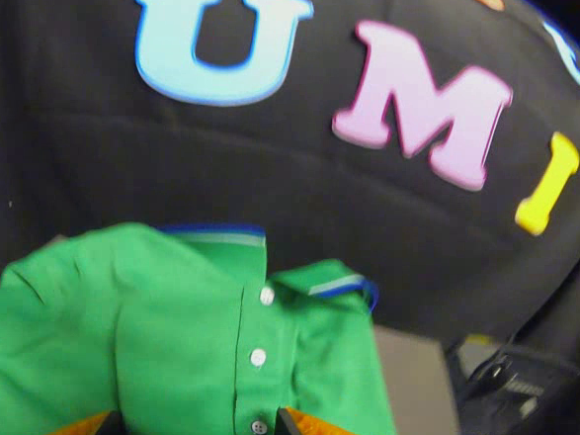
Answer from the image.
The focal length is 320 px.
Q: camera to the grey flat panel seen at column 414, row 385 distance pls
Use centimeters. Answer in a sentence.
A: The distance between the camera and the grey flat panel seen at column 414, row 385 comes out to 21.3cm.
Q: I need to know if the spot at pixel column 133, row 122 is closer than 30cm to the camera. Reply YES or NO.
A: NO
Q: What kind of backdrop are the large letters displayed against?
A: The letters are displayed against a black cloth.
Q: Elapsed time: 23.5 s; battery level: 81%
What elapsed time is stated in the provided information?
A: The stated elapsed time is 23.5 s.
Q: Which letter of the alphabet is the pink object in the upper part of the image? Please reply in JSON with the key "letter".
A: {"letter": "M"}
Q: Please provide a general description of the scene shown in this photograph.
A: A green garment with a buttoned front and a blue-and-white trimmed collar lies in the lower part of the view, partly over a grey surface. Behind it is a dark cloth bearing large colourful letters, including a blue U, a pink M and a yellow I. The orange tips of a gripper are visible along the bottom edge.
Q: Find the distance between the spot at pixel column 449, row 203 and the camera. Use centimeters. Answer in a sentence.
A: The spot at pixel column 449, row 203 sits 70.4cm from the camera.
